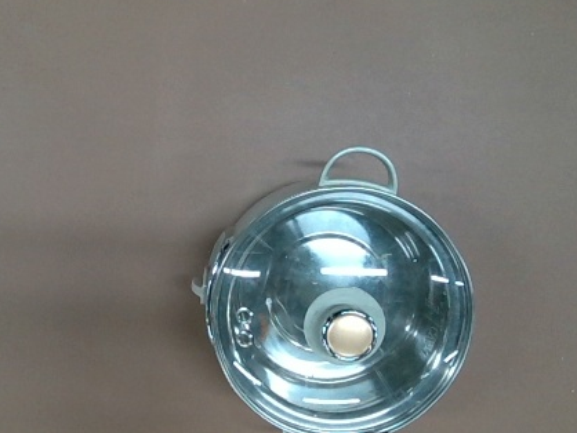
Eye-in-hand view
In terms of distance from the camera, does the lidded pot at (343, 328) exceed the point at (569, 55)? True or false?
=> false
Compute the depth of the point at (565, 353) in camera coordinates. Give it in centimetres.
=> 64.2 cm
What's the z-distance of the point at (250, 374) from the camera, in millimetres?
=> 500 mm
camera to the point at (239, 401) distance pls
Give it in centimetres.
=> 62.7 cm
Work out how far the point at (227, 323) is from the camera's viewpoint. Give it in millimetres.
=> 492 mm
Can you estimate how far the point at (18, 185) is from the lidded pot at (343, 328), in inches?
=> 16.1 in
